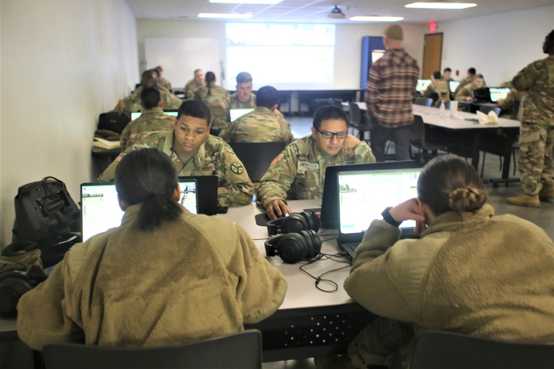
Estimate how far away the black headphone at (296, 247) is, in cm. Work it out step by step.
Edges: (265, 253), (321, 241)
Actual size across the line of sight ≈ 22.4 cm
Size in pixels = sqrt((321 - 265)^2 + (253 - 241)^2) = 57 px
Focal length ≈ 460 px
Depth = focal length * actual size / size in pixels = 460 * 22.4 / 57 = 180.8 cm
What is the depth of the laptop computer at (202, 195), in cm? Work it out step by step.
Edges: (198, 175), (198, 213)
Actual size across the line of sight ≈ 17.3 cm
Size in pixels = 213 - 175 = 38 px
Depth = focal length * actual size / size in pixels = 460 * 17.3 / 38 = 209.4 cm
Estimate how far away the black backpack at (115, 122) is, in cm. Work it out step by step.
Edges: (98, 116), (128, 122)
Actual size across the line of sight ≈ 30.9 cm
Size in pixels = sqrt((128 - 98)^2 + (122 - 116)^2) = 31 px
Depth = focal length * actual size / size in pixels = 460 * 30.9 / 31 = 458.5 cm
